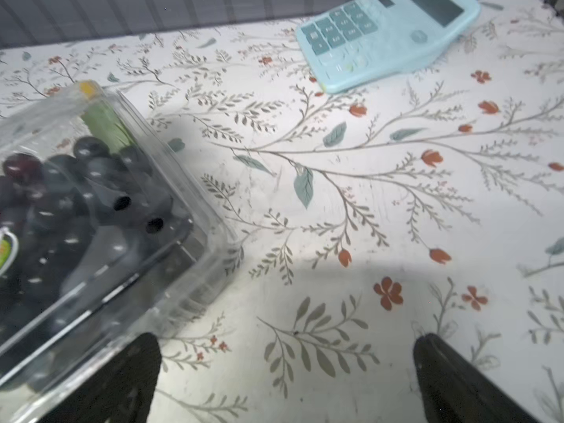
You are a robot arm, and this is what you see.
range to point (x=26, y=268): 0.112 m.
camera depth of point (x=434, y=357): 0.088 m.
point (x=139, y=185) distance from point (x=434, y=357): 0.149 m.
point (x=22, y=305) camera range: 0.105 m.
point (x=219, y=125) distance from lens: 0.244 m.
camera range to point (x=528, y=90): 0.216 m.
